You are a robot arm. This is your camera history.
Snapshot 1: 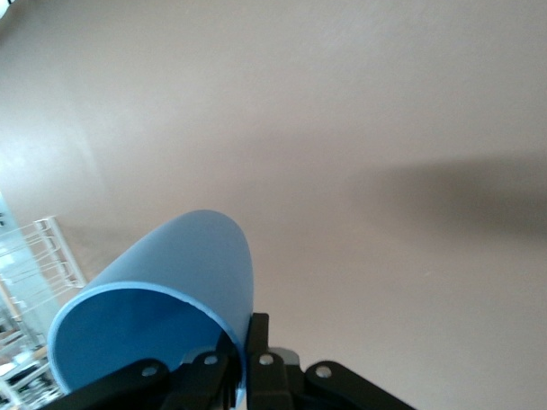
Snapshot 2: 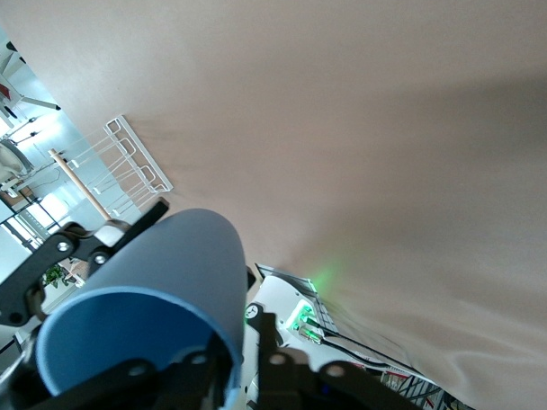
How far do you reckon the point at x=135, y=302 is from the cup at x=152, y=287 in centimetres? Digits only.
8.3
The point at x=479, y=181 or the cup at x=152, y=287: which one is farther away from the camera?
point at x=479, y=181
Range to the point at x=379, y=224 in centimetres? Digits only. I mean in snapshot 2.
54.0
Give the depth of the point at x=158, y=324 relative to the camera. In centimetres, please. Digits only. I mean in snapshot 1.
18.7
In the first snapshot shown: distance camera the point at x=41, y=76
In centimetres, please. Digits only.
70.1
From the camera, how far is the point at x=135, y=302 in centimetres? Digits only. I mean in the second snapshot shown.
18.3
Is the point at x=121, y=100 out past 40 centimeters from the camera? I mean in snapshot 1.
yes
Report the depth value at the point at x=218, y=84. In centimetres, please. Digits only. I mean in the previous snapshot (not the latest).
43.3
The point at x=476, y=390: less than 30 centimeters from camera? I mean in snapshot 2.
no
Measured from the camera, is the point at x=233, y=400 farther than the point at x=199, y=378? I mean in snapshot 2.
yes
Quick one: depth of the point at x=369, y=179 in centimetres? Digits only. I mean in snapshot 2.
49.5
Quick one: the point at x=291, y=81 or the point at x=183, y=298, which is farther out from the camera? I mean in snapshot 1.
point at x=291, y=81
